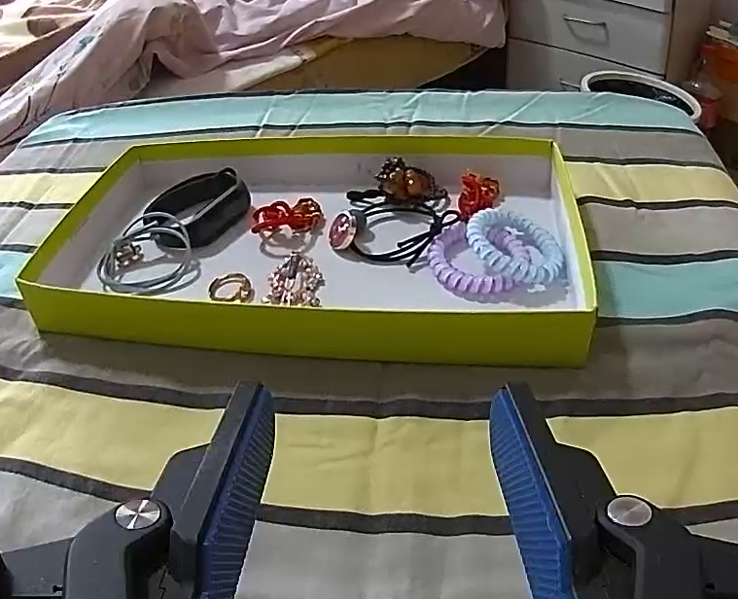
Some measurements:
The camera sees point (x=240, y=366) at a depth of 26.6 centimeters.
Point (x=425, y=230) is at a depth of 33.1 centimeters.
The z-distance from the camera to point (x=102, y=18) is 71.3 centimeters.
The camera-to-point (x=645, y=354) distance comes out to 24.9 centimeters.
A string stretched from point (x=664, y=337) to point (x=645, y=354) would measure 1.5 centimeters.
